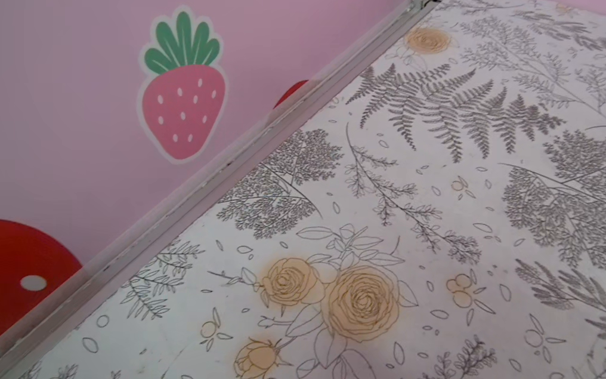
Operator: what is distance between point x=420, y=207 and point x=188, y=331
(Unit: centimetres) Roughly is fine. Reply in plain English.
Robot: Point x=420, y=207 and point x=188, y=331 sit about 14 centimetres from each other.
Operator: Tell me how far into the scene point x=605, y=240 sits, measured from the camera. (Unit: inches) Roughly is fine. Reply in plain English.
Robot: The estimated depth of point x=605, y=240 from the camera is 8 inches.
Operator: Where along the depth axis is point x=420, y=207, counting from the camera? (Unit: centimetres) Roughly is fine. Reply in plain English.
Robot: The estimated depth of point x=420, y=207 from the camera is 23 centimetres.
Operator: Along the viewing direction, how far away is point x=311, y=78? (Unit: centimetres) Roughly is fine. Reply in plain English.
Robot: The camera is separated from point x=311, y=78 by 39 centimetres.
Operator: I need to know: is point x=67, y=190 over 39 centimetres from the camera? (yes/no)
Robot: no
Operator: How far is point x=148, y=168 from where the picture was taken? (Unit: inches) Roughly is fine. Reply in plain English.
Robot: The range from the camera to point x=148, y=168 is 12 inches.
